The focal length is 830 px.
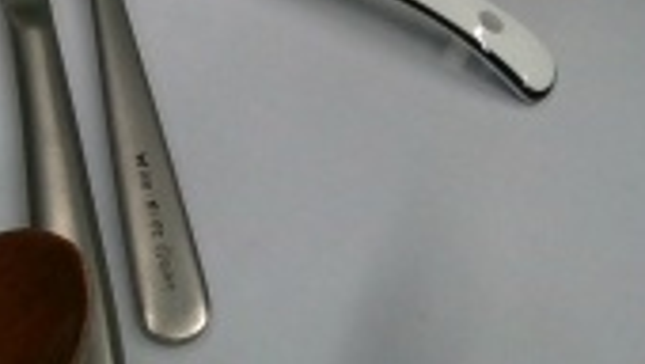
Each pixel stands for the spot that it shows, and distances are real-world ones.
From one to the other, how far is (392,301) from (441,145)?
42 mm

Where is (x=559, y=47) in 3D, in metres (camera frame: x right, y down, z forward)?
(0.059, -0.034, 0.214)

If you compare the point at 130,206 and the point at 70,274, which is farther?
the point at 130,206

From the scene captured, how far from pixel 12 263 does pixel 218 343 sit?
4.0 centimetres

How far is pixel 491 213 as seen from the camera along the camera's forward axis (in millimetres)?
178

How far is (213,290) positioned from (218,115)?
42 millimetres

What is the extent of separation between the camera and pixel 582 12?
225mm

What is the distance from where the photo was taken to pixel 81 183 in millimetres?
155

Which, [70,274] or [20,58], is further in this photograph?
[20,58]

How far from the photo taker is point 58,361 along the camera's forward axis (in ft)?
0.40

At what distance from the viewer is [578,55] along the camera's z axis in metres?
0.21

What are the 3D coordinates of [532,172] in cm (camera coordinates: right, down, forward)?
(4.5, -0.3, 18.8)

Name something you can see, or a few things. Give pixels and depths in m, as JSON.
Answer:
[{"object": "fork", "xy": [104, 20], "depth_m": 0.180}, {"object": "knife", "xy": [17, 2], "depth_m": 0.177}]

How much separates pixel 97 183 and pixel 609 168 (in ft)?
0.37

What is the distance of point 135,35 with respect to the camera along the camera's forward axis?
18.2cm

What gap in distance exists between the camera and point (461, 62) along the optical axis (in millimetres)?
203

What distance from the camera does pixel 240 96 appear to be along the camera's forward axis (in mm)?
182

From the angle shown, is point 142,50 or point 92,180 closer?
point 92,180
